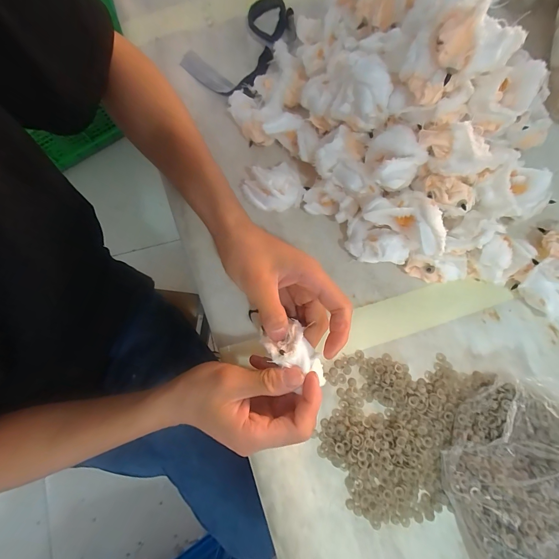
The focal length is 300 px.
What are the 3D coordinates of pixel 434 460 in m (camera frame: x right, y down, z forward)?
(0.153, 0.179, 0.297)

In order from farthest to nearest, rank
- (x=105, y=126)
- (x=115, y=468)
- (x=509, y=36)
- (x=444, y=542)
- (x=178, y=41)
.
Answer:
(x=105, y=126)
(x=115, y=468)
(x=178, y=41)
(x=444, y=542)
(x=509, y=36)

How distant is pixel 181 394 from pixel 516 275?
0.364 metres

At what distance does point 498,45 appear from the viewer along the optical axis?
22.4 cm

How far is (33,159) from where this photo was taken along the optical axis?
271 millimetres

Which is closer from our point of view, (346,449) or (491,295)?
(346,449)

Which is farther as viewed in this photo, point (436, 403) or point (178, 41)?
point (178, 41)

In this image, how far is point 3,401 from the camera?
1.071ft

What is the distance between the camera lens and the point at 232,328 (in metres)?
0.322

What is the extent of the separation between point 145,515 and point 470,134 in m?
1.216

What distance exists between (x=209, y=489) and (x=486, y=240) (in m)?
0.425

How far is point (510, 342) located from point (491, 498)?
154 millimetres

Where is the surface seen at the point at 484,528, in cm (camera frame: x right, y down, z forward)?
(18.1, 21.9, 26.4)

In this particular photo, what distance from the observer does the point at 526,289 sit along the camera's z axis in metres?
0.318

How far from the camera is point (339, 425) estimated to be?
0.300m

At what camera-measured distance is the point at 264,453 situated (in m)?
0.299

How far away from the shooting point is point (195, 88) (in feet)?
1.240

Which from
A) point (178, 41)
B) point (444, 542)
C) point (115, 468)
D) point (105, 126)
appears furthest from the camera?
point (105, 126)

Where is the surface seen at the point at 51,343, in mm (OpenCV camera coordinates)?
(-259, 73, 341)

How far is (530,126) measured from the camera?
1.101 feet

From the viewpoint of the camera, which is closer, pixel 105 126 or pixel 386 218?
pixel 386 218

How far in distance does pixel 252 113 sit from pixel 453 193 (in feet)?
0.739

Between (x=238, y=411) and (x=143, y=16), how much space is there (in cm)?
48.5
